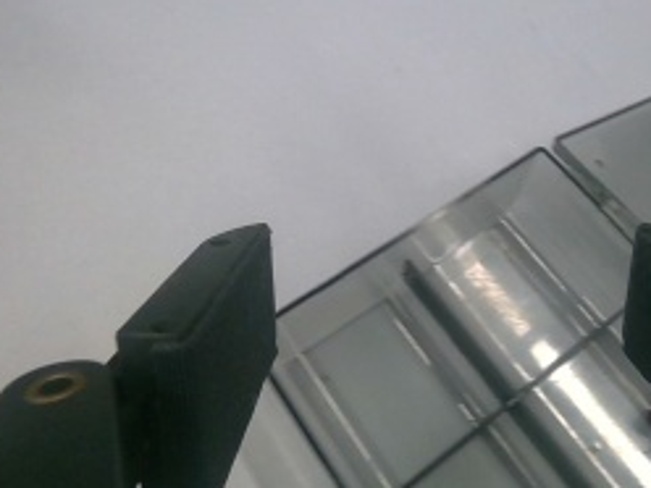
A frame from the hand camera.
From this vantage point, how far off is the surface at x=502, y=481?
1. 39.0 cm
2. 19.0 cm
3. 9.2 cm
2
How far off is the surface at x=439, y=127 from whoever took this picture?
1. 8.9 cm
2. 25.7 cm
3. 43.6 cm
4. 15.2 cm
2
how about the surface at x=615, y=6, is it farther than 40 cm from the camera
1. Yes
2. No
2
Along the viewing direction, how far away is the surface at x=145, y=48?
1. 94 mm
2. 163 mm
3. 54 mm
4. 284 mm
4
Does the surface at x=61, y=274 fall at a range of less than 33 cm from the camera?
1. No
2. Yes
2
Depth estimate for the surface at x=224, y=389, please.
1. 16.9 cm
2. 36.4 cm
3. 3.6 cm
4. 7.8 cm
4
